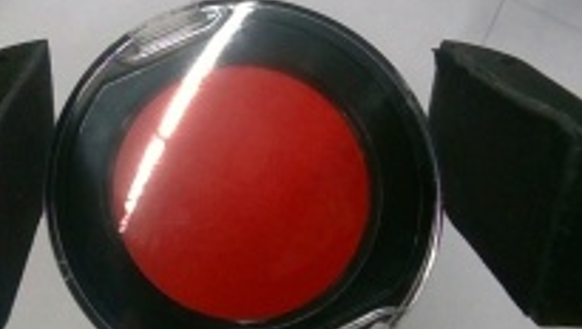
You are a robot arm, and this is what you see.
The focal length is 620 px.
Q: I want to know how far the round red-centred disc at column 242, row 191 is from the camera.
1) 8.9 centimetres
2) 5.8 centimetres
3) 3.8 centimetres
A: 1
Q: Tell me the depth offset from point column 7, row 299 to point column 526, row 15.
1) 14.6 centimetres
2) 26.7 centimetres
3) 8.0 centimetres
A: 1
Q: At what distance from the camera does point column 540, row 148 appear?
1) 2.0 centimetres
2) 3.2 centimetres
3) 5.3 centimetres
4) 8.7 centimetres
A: 4
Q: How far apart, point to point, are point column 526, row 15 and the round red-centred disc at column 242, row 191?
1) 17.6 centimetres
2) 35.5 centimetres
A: 1
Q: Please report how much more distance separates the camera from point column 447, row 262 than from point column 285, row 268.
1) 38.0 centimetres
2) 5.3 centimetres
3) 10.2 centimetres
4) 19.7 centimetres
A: 3
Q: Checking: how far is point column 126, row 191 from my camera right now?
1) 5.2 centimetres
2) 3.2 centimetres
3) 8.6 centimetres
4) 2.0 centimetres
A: 3
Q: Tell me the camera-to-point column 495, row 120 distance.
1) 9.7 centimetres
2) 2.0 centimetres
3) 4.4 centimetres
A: 1
